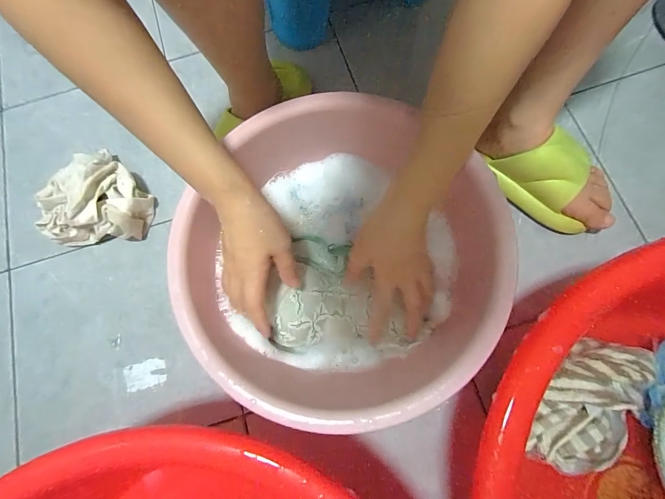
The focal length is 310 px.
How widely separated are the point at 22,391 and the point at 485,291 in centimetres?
60.8

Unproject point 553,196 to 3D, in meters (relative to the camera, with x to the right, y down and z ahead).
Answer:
(0.296, -0.071, 0.413)

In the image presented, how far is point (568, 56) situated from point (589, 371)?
333 millimetres

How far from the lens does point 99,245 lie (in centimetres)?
47.2

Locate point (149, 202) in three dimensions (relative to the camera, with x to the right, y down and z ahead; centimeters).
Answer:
(-28.3, -7.2, 47.8)

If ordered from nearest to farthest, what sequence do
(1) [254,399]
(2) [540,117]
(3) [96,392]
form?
(1) [254,399] < (2) [540,117] < (3) [96,392]

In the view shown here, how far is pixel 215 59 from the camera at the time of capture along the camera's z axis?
33.0 cm

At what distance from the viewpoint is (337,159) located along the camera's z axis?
42.6 centimetres

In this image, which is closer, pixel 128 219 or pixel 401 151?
pixel 401 151

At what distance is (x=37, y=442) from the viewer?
401 millimetres

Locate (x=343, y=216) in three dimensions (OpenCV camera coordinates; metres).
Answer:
(0.015, -0.044, 0.415)

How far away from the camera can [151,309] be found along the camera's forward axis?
1.483 ft

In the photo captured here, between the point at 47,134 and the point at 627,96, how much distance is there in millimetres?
979

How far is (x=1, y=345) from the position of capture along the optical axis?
436 mm

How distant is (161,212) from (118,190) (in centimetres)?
6.3

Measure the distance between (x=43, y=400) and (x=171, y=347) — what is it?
182mm

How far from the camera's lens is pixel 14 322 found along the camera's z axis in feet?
1.465

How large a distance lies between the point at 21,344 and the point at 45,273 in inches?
4.07

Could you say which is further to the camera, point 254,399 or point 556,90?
point 556,90

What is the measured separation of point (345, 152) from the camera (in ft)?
1.368

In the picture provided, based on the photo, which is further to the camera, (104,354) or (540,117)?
(104,354)

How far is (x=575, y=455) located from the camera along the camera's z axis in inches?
12.27

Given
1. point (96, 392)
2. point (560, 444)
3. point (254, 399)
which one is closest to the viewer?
point (254, 399)
